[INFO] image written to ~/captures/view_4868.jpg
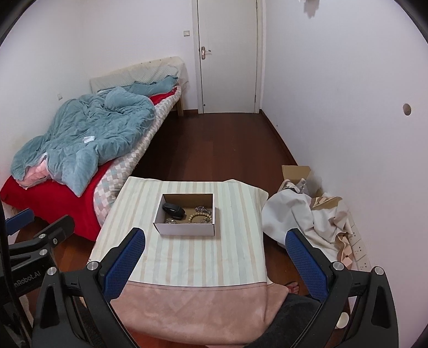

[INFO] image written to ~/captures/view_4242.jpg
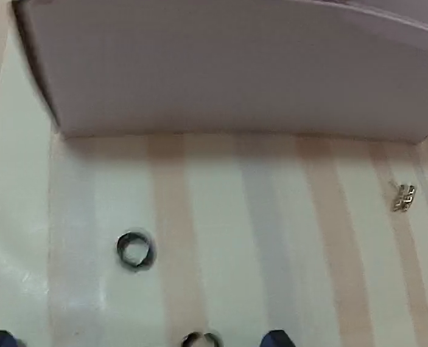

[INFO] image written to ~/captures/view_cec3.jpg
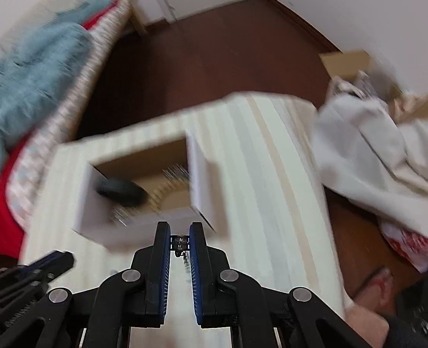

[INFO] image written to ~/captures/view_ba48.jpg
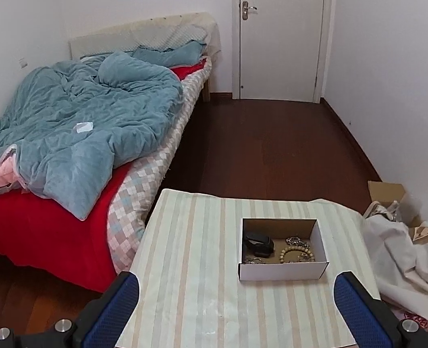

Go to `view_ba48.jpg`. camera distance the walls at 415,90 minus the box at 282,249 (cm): 34.5
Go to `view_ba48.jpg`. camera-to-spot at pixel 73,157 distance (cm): 65.3
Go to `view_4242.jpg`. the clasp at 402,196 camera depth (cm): 16.2
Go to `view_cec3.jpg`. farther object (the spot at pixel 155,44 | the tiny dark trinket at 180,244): spot at pixel 155,44
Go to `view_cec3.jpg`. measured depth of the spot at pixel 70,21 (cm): 146.7
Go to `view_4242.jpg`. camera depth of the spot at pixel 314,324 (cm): 12.7
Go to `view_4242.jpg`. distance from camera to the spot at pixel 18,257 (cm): 11.8
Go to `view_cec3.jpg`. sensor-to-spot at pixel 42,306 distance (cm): 5.0
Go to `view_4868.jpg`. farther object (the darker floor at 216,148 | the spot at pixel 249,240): darker floor at 216,148
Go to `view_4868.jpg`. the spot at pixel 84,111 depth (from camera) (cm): 146.4
